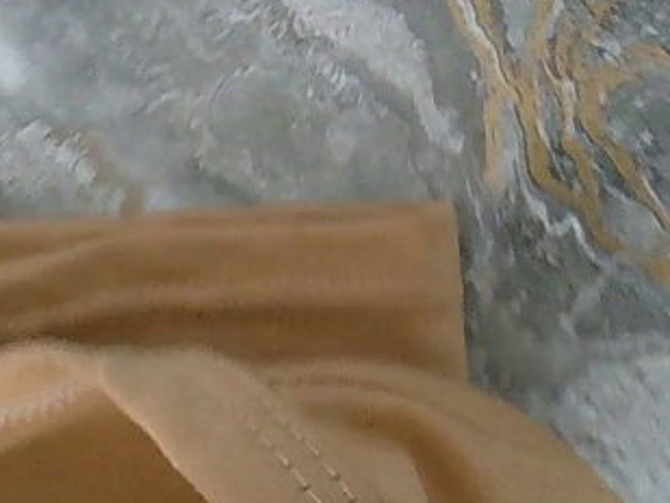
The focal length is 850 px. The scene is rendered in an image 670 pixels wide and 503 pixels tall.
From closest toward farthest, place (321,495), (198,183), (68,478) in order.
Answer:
(321,495)
(68,478)
(198,183)

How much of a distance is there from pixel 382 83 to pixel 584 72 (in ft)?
0.11

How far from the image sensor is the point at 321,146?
155 millimetres

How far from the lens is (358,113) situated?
0.502 feet

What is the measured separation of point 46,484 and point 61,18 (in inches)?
3.49

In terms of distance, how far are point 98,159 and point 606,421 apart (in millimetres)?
107

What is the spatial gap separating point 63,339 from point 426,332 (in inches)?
2.70

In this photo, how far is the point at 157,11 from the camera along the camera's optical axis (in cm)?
16.2

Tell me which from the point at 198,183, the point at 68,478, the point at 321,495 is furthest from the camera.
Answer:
the point at 198,183

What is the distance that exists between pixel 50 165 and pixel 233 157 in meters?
0.04

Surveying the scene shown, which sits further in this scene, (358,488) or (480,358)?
(480,358)

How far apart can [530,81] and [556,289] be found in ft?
0.12

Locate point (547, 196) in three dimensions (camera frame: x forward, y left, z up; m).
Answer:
(0.145, -0.036, 0.009)

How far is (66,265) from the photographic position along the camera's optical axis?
16.0cm

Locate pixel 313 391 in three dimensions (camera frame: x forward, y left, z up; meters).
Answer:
(0.134, 0.003, -0.022)

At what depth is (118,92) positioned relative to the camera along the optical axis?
0.17 m

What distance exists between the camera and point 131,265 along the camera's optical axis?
0.521ft

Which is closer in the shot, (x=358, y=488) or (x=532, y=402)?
(x=358, y=488)

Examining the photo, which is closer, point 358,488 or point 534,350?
point 358,488

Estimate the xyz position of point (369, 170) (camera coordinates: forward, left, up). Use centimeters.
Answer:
(15.3, -0.6, 1.4)

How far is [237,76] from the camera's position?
6.26 inches

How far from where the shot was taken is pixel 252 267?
154 mm

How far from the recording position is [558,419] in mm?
147
